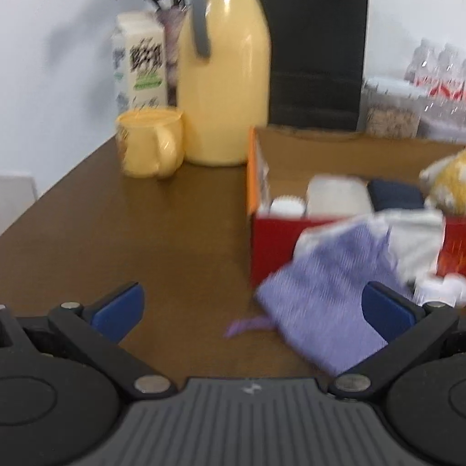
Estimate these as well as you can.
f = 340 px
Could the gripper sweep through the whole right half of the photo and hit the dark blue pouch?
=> Yes
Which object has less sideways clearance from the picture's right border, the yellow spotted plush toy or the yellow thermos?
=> The yellow spotted plush toy
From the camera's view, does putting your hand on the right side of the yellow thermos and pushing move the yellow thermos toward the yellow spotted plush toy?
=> No
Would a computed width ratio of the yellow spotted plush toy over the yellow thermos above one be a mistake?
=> Yes
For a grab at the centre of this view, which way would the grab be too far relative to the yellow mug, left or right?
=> Right
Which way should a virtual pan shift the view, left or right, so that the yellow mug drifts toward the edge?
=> Right
